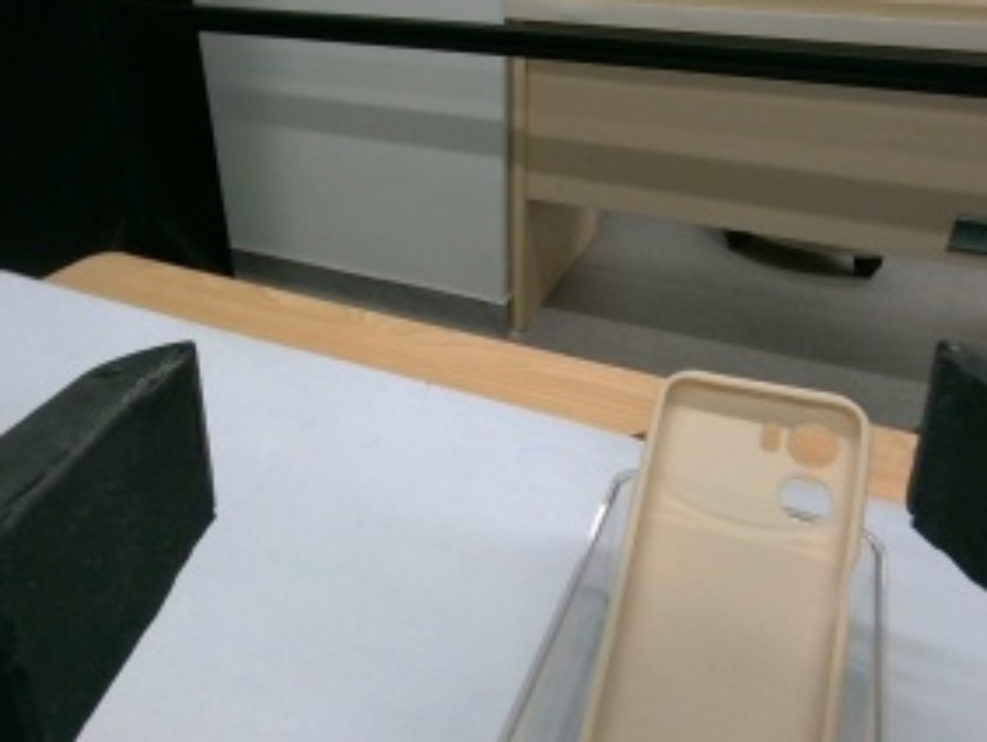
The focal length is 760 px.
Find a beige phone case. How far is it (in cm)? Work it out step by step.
Position in the image: (726, 621)
Endpoints: (624, 554), (850, 582)
Size in pixels = √((850 − 624)² + (582 − 554)²) = 228 px
Actual size ≈ 7.9 cm
Distance from the camera = focal length × actual size / size in pixels = 760 × 7.9 / 228 = 26.3 cm
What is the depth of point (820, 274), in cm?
198.2
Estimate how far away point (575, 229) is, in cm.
198.4
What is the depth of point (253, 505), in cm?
39.4
